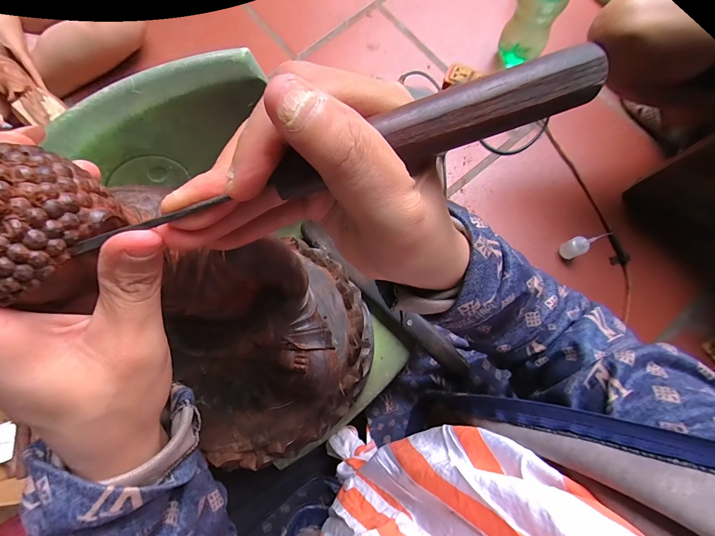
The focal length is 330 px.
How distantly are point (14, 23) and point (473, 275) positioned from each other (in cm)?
105.0

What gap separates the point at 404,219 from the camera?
10.9 centimetres

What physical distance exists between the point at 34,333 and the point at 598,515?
0.852ft

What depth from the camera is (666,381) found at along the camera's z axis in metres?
0.207

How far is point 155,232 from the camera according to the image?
117 mm

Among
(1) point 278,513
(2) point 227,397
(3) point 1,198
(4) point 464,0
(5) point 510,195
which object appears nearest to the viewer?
(3) point 1,198

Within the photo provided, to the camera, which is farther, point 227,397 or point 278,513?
point 278,513

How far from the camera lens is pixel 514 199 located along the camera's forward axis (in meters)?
0.720

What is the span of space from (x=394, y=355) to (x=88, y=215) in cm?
36.6

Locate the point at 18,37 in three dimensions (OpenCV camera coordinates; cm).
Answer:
(-69.6, -47.4, 68.5)

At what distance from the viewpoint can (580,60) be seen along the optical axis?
0.109 metres

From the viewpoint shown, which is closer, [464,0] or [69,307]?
[69,307]

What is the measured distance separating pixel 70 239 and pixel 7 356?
0.042m

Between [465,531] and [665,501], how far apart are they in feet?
0.366

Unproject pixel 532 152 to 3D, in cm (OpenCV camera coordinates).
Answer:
(37.4, -24.8, 71.4)

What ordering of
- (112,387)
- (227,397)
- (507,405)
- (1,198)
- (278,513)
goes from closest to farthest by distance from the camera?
(1,198) → (112,387) → (507,405) → (227,397) → (278,513)

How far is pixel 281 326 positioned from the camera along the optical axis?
263mm

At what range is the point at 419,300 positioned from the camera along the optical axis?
0.590 feet

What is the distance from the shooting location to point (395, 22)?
790 millimetres

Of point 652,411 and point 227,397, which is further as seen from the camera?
point 227,397

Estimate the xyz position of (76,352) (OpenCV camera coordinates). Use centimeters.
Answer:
(-10.5, 3.2, 12.4)

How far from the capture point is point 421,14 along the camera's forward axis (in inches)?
31.63

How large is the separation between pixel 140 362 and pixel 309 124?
0.112 meters
